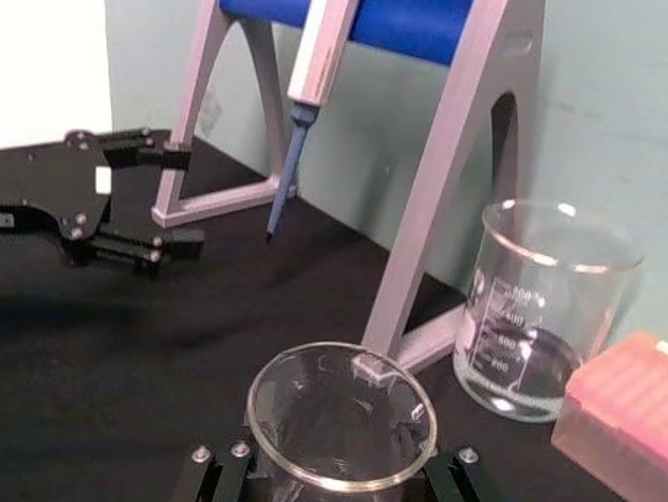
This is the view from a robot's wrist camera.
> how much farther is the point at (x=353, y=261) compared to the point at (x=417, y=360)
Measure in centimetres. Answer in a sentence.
The additional distance from the camera to the point at (x=353, y=261), beyond the point at (x=417, y=360), is 13.6 cm.
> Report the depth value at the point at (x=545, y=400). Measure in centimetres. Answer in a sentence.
The point at (x=545, y=400) appears at a camera distance of 36.9 cm.
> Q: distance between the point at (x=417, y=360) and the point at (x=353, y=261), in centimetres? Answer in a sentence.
Taking depth into account, the point at (x=417, y=360) and the point at (x=353, y=261) are 15.6 cm apart.
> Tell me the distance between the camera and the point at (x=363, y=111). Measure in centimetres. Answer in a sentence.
The distance from the camera to the point at (x=363, y=111) is 55.2 cm.
